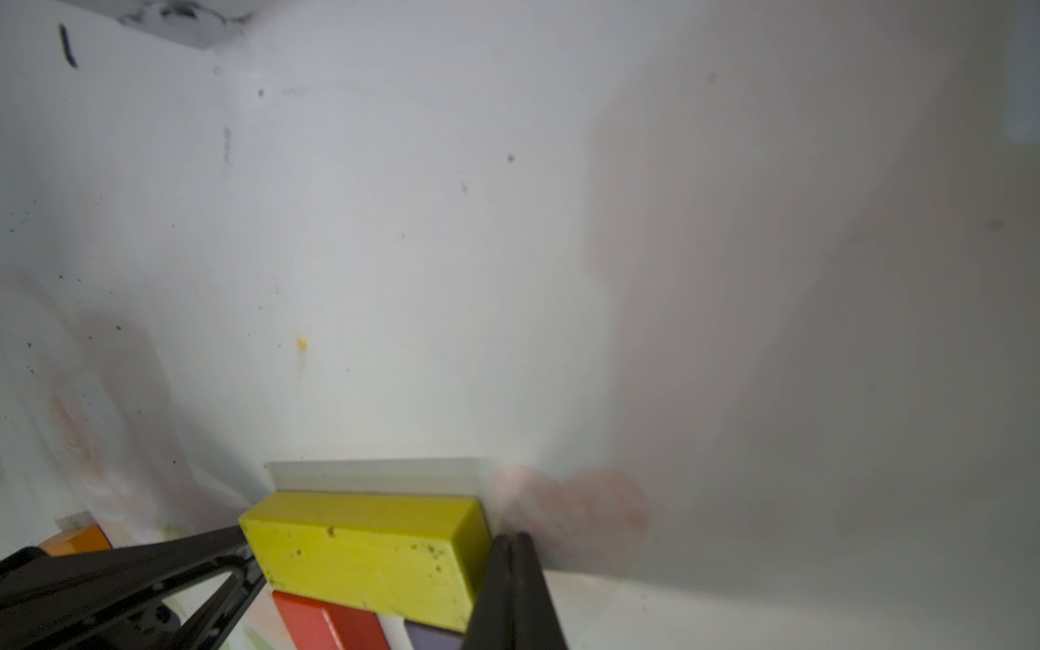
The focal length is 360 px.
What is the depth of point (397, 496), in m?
0.108
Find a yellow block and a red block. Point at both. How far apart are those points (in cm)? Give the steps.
Yellow block: pixel (388, 553), depth ≈ 9.7 cm
Red block: pixel (326, 626), depth ≈ 12.5 cm
Difference across the image ≈ 5.0 cm
Depth difference = 12.5 - 9.7 = 2.8 cm
Distance = sqrt(difference across the image^2 + depth difference^2) = sqrt(5.0^2 + 2.8^2) = 5.7 cm
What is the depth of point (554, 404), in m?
0.081
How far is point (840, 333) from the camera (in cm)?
5.6
